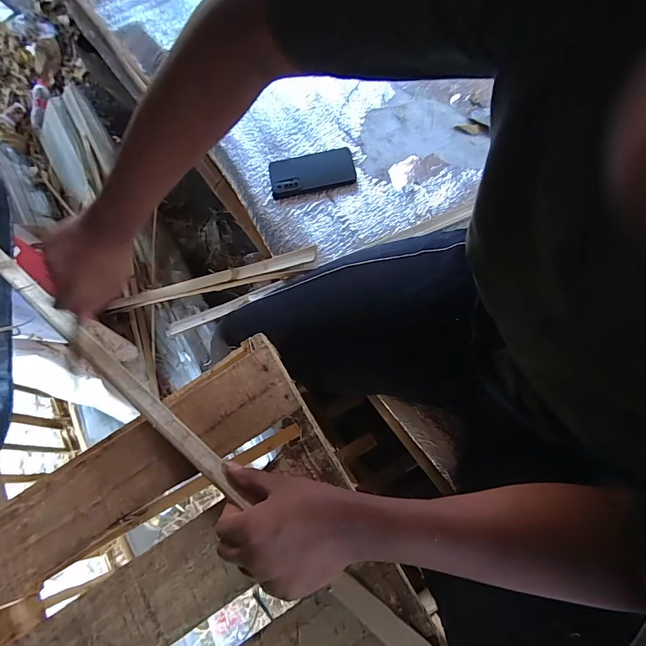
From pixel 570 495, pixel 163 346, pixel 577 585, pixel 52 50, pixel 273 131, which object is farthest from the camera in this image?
pixel 52 50

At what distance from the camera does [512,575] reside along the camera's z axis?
1.025ft

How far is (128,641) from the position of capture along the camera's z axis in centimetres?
35.7

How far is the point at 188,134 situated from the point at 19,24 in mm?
2071

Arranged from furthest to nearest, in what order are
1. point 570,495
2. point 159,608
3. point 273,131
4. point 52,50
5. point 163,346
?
point 52,50 > point 163,346 > point 273,131 > point 159,608 > point 570,495

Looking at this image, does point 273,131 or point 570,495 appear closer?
point 570,495

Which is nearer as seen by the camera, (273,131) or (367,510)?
(367,510)

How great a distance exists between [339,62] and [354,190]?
0.407 metres

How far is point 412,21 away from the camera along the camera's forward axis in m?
0.235

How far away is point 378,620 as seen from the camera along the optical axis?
0.318 m

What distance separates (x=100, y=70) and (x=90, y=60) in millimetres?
56

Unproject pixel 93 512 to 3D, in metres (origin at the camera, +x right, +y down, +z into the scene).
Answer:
(-0.242, 0.200, 0.396)

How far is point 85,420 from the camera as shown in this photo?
1.092 meters

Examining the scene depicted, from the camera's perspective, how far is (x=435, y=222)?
2.133 ft

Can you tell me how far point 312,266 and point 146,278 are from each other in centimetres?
80.0

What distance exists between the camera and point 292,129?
744mm

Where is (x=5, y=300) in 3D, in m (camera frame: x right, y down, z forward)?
(-0.609, -0.043, 0.722)

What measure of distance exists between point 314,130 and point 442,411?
1.886 ft

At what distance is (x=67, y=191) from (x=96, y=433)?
0.944 metres

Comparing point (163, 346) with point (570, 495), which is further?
point (163, 346)

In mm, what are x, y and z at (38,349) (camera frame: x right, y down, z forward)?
(-603, 56, 795)

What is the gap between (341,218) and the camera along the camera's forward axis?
680 mm

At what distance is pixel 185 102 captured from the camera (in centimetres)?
36.9
